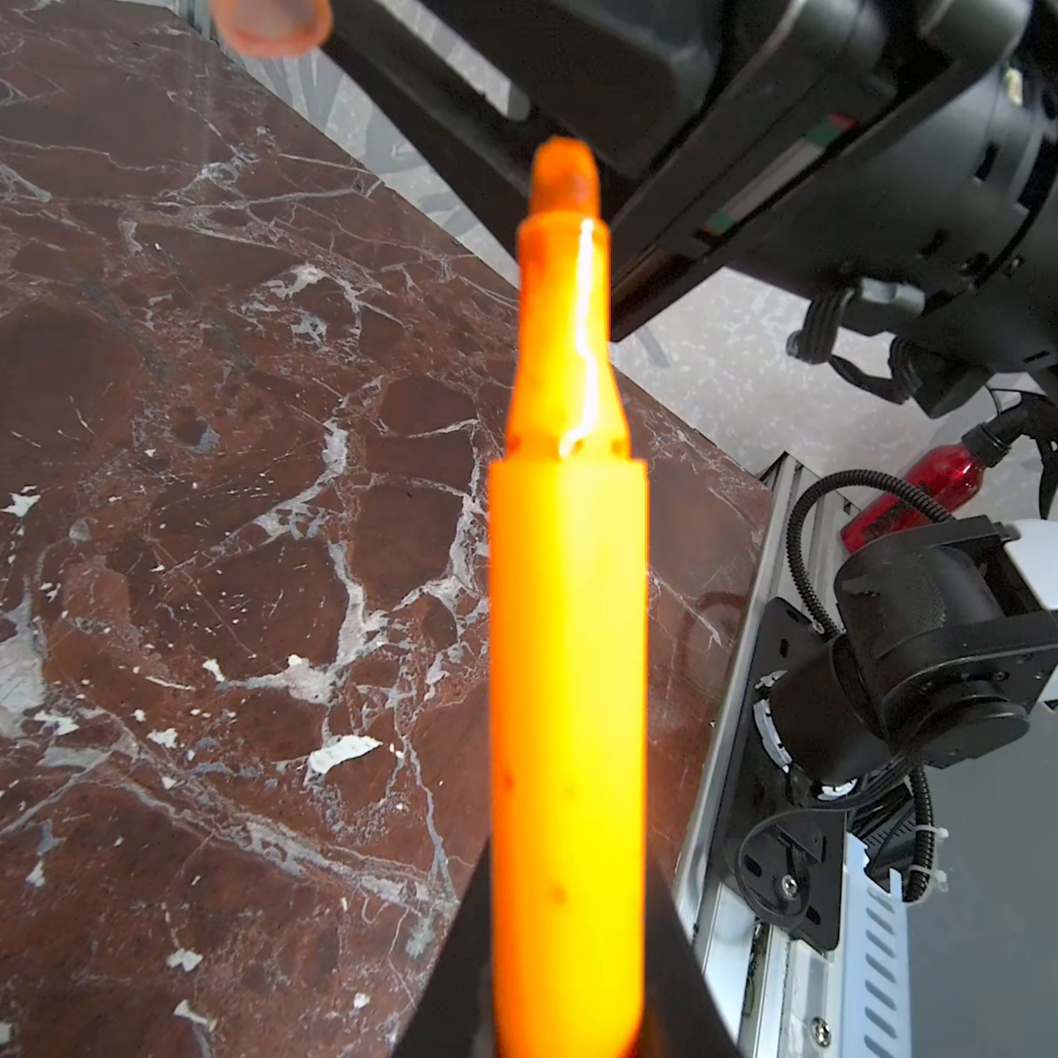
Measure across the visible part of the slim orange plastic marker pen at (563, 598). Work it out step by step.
True span ≈ 1.4 cm
Opposite edges: (490, 598), (646, 598)
Apparent span = 646 − 490 = 156 px
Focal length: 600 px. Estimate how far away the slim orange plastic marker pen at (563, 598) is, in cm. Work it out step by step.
Depth = focal length × true span ÷ apparent span = 600 × 1.4 ÷ 156 = 5.4 cm
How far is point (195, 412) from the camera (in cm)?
30.3
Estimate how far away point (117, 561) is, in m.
0.242
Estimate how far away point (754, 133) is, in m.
0.083
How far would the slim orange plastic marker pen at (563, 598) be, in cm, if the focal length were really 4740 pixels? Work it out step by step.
Depth = focal length × true span ÷ apparent span = 4740 × 1.4 ÷ 156 = 42.5 cm
